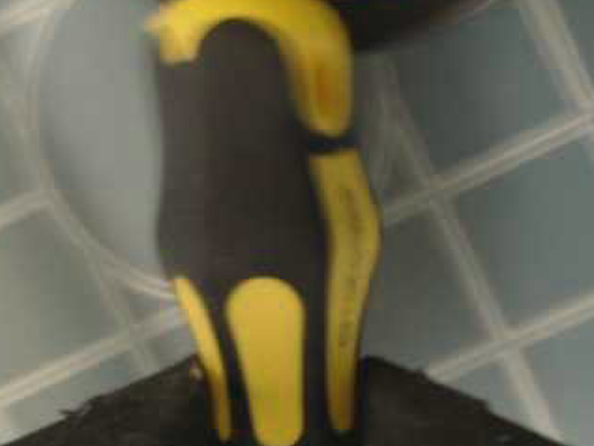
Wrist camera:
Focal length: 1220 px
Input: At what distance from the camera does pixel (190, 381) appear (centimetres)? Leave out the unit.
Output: 13.3
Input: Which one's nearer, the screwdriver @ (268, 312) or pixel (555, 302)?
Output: screwdriver @ (268, 312)
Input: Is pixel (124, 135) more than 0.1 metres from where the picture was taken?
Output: yes
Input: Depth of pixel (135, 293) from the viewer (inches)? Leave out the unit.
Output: 7.6
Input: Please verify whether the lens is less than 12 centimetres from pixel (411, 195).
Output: no
